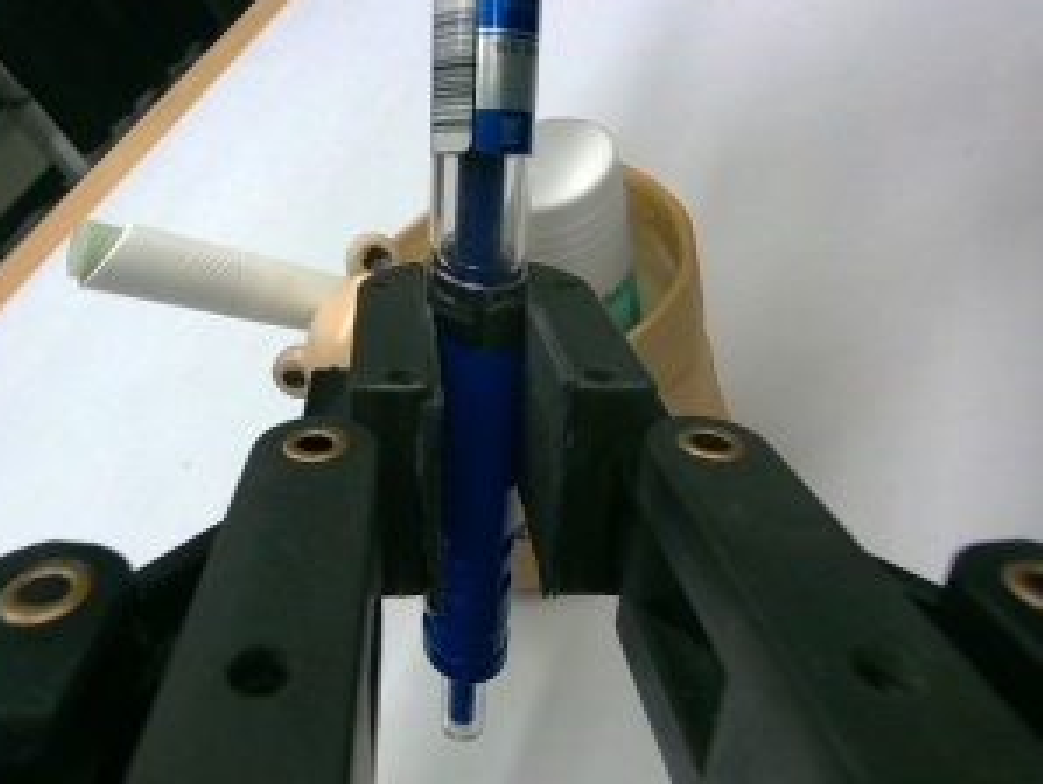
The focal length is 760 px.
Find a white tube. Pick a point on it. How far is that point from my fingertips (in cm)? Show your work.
Where the fingertips would meet: pixel (446, 331), depth ~ 10.8 cm
White tube: pixel (141, 264), depth ~ 13.0 cm
Forward = object depth - fingertip depth = 13.0 - 10.8 = 2.2 cm
Right of the fingertips ~ -5.1 cm
Down from the fingertips ~ -1.3 cm
Total distance = sqrt(forward**2 + right**2 + down**2) = sqrt(2.2**2 + (-5.1)**2 + (-1.3)**2) = 5.7 cm
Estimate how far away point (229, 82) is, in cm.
51.9
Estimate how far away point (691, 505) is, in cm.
6.3
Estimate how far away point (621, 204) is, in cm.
13.7
